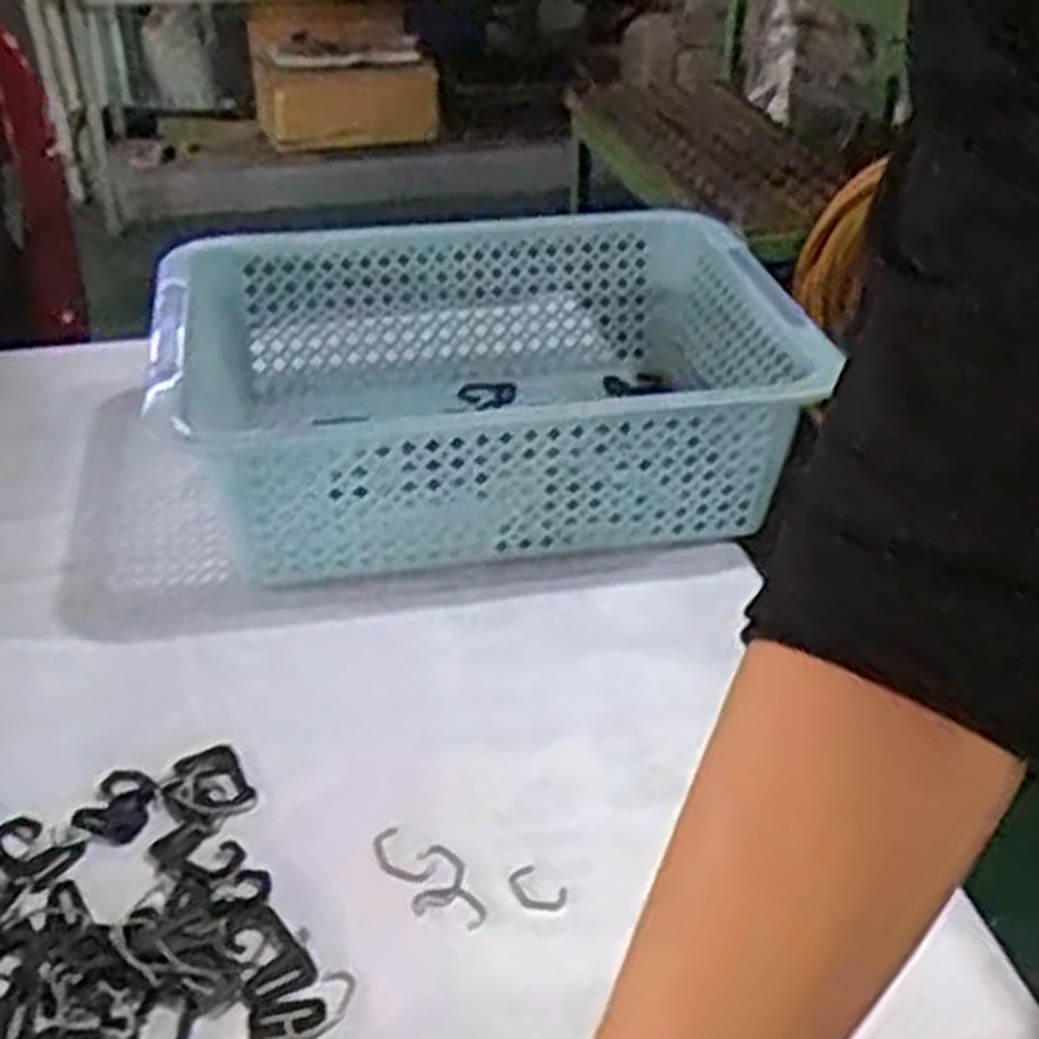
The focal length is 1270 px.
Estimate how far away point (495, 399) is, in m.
0.764
